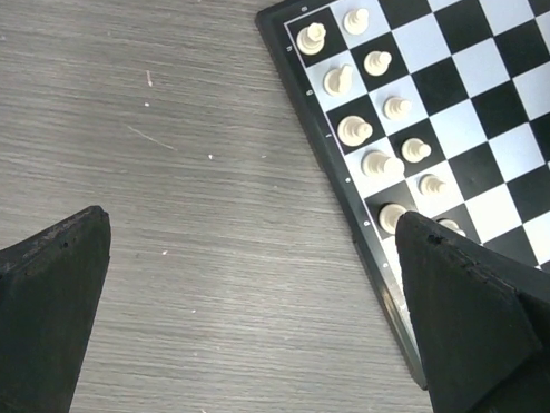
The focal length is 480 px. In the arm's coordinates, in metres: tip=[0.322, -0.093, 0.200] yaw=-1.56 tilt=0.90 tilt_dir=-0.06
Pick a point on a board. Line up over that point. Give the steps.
Board: pixel (511, 81)
Going straight down, the gripper lands at: (231, 195)
Error right in the image ≈ 0.190 m
Error up in the image ≈ 0.076 m
Image right, in the arm's axes = (cos(yaw), sin(yaw)) = (cos(-1.56), sin(-1.56)) = (0.011, -1.000)
Image up, in the arm's axes = (-sin(yaw), cos(yaw)) = (1.000, 0.011)
Move = error right * image right + error up * image up = 0.190 * (0.011, -1.000) + 0.076 * (1.000, 0.011) = (0.078, -0.189) m
Goal = tip + move = (0.322, -0.093) + (0.078, -0.189) = (0.400, -0.282) m
Distance to move = sqrt(0.078^2 + (-0.189)^2) = 0.204 m
Lined up already (within 0.02 m)? 0.204 >= 0.02, so no
